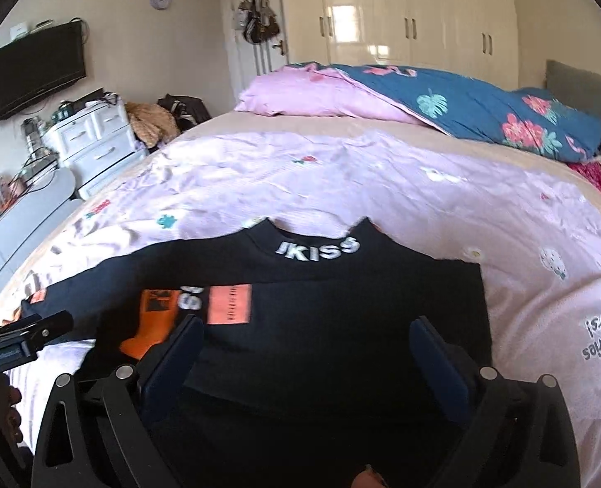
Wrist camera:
From where the picture was taken, the blue floral duvet @ (494,112) is about 61cm away.
The distance between the lens and the pink pillow @ (308,92) is 96cm.
The distance from the camera to the sweatshirt @ (350,307) is 22cm.
